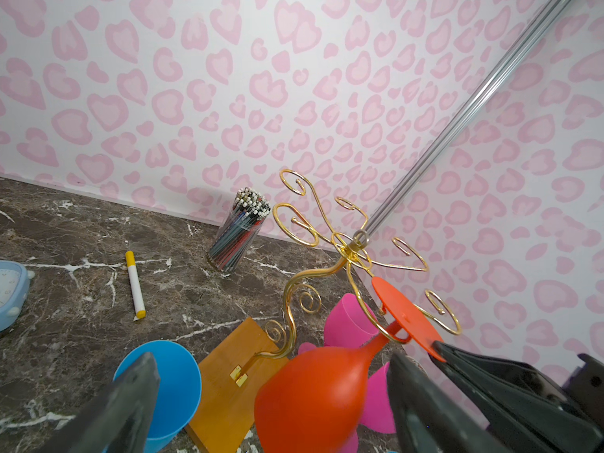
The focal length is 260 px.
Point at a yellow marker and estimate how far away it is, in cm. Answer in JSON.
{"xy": [128, 255], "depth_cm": 52.7}
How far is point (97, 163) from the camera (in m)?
0.603
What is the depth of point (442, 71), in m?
0.734
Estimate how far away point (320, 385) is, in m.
0.226
